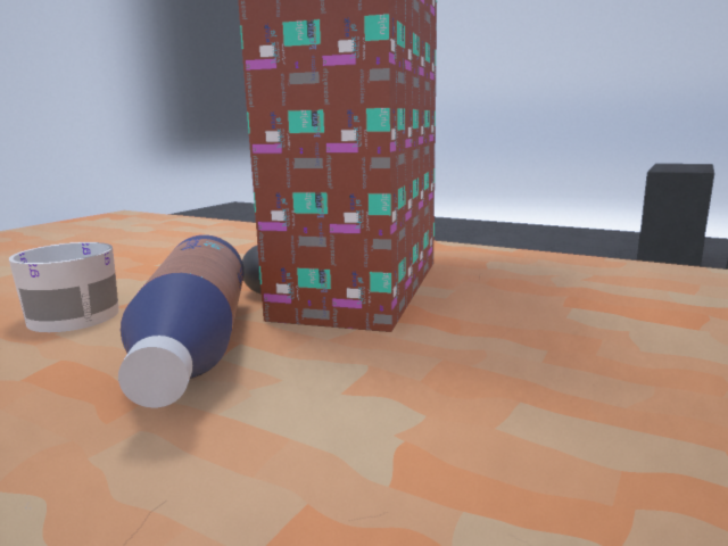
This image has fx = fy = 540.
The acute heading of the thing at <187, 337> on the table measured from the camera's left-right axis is 81 deg.
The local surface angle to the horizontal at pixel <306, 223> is 90 deg.
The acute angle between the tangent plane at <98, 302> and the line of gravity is 3 deg.
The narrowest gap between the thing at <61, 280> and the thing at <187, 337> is 0.038 m.
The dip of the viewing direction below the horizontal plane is 16 deg.
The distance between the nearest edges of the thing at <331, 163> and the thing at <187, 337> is 0.014 m.
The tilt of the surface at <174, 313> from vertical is 62 deg.
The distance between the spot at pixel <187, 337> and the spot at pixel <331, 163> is 0.144 m.
